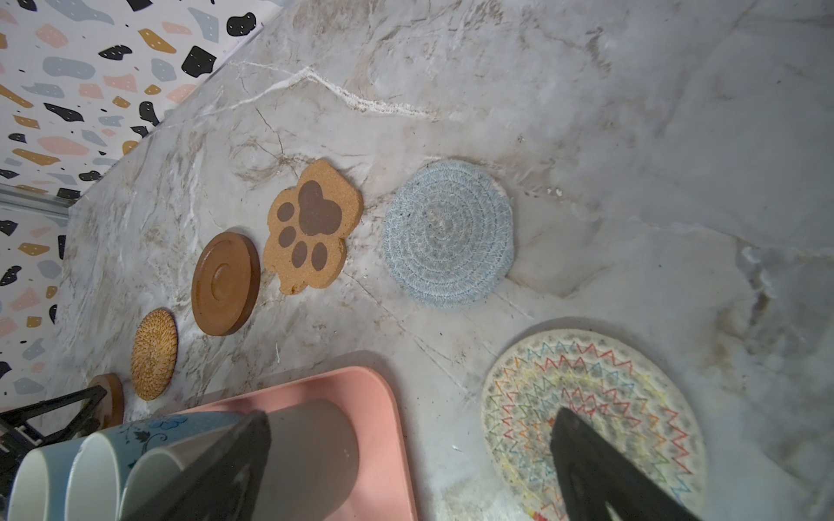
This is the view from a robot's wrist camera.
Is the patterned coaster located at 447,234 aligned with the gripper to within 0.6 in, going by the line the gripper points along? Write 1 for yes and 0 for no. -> 0
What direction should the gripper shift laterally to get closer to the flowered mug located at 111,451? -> Left
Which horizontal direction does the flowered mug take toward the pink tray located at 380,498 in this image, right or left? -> Right
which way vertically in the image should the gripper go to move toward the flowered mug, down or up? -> Down
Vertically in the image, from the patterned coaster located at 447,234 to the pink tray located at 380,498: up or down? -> Down
